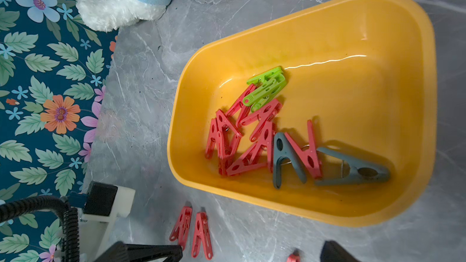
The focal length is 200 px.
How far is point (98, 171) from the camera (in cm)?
51.9
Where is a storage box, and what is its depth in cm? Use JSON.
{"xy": [425, 88], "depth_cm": 12.1}
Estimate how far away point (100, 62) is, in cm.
64.3
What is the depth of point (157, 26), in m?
0.469
